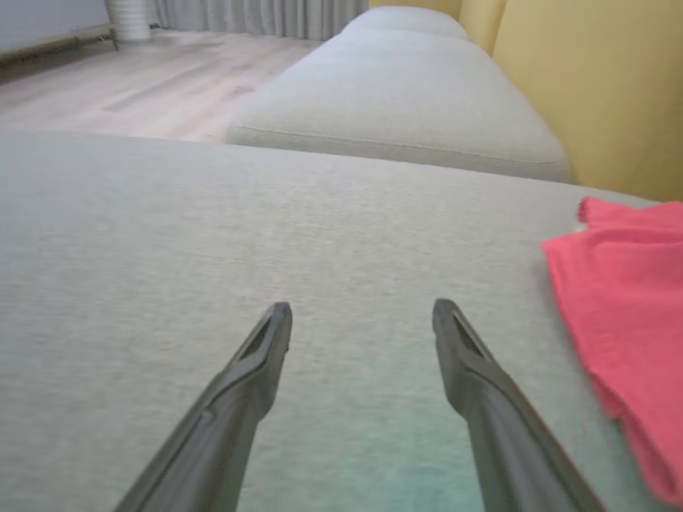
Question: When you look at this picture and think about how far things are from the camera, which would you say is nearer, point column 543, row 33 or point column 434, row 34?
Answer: Pretty sure it's point column 543, row 33.

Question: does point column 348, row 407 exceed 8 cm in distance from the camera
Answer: Yes.

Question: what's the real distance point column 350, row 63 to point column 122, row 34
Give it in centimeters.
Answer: Estimated: 275.5 cm.

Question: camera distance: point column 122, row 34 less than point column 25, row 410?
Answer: No.

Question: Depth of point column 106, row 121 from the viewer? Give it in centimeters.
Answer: Roughly 146.5 cm.

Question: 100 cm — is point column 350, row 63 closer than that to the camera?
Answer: Yes.

